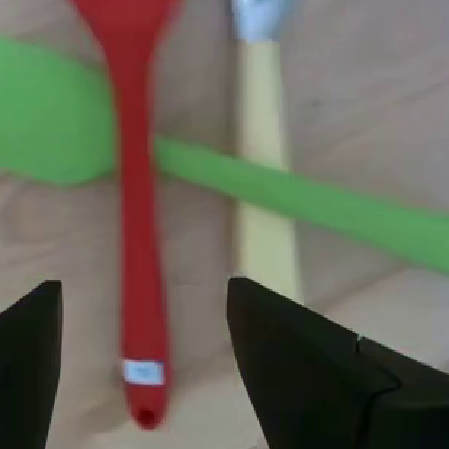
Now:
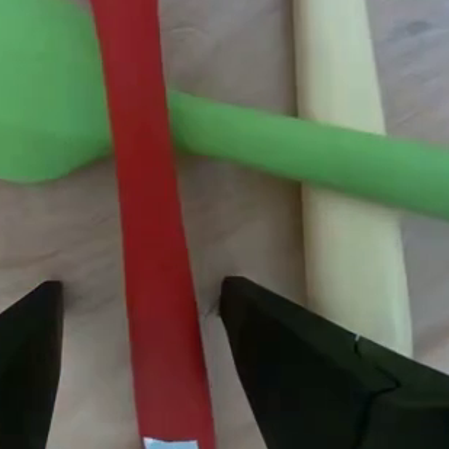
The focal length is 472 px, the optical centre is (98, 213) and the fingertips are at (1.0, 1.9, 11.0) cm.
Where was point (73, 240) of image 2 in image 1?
[82, 224]
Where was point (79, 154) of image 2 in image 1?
[92, 171]
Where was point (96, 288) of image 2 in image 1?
[96, 258]
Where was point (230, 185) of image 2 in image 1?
[190, 194]
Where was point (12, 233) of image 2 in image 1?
[43, 216]
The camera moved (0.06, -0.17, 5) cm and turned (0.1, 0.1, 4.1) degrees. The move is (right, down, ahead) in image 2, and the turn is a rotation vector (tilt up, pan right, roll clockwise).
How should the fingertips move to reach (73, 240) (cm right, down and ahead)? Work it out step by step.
In image 1: (82, 224)
Lens distortion: small
With the camera's turn undone = (82, 224) rotated by (-0.1, -0.1, -4.1) degrees = (82, 226)
Disparity in y = 226 - 240 = -14 px
Pixels from centre = 226 - 213 = 13 px
Depth = (focal length * move down - pixels from centre * move ahead) / disparity = (472 * (-0.17) - 13 * 5) / (-14) = (-80.24 - 65) / (-14) = -145.24 / (-14) = 10.4 cm
Right of the camera = (x - centre x) * depth / focal length = (73 - 98) * 10.4 / 472 = -0.6 cm
Down from the camera = (y - centre y) * depth / focal length = (240 - 213) * 10.4 / 472 = 0.6 cm
Offset = (right, down, depth) - fingertips = (-0.6, 0.6, 10.4) - (1.0, 1.9, 11.0) = (-1.6, -1.3, -0.6) cm
Between the fingers? maybe
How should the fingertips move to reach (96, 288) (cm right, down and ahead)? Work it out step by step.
In image 1: (96, 258)
Lens distortion: small
With the camera's turn undone = (96, 258) rotated by (-0.1, -0.1, -4.1) degrees = (98, 259)
Disparity in y = 259 - 288 = -29 px
Pixels from centre = 259 - 213 = 46 px
Depth = (focal length * move down - pixels from centre * move ahead) / disparity = (472 * (-0.17) - 46 * 5) / (-29) = (-80.24 - 230) / (-29) = -310.24 / (-29) = 10.7 cm
Right of the camera = (x - centre x) * depth / focal length = (96 - 98) * 10.7 / 472 = 0.0 cm
Down from the camera = (y - centre y) * depth / focal length = (288 - 213) * 10.7 / 472 = 1.7 cm
Offset = (right, down, depth) - fingertips = (0.0, 1.7, 10.7) - (1.0, 1.9, 11.0) = (-1.0, -0.2, -0.3) cm
Between the fingers? yes
